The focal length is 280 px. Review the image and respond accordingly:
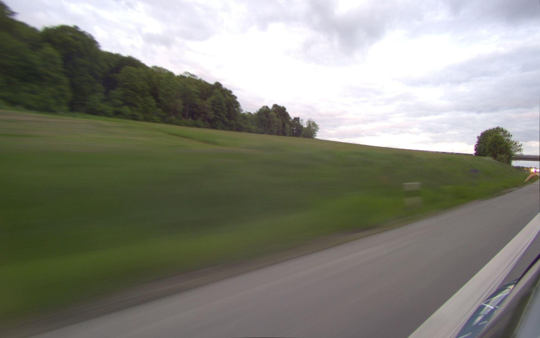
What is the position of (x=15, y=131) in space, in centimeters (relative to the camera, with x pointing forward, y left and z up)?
(1645, 1480, 194)

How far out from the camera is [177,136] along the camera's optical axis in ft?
83.7

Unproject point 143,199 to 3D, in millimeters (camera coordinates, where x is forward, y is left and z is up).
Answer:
(6082, 2684, -701)

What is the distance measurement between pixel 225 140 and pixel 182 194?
633 inches

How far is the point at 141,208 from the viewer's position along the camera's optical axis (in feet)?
18.9

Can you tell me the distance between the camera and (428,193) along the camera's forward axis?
12.2m

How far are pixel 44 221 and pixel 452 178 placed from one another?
20977 millimetres

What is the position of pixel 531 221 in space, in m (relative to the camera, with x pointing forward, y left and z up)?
(7.68, -7.29, -1.48)

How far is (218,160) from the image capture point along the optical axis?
895 cm

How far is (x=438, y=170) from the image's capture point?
18.3 meters

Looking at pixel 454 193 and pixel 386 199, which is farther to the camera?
pixel 454 193

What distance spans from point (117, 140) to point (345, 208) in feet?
51.6

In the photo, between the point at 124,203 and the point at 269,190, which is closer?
the point at 124,203

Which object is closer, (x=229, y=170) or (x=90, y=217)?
(x=90, y=217)

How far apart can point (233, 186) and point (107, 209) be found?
3.19m

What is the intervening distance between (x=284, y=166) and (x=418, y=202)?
16.7 feet

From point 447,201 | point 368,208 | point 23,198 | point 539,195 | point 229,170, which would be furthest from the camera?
point 539,195

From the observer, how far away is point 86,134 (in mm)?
19905

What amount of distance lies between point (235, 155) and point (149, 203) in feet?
15.7

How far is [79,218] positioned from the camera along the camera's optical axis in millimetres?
4956

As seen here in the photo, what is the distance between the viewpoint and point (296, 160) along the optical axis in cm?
1170

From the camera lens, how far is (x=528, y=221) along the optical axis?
776 centimetres

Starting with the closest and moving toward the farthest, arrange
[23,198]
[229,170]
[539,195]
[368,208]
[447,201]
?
[23,198] < [368,208] < [229,170] < [447,201] < [539,195]
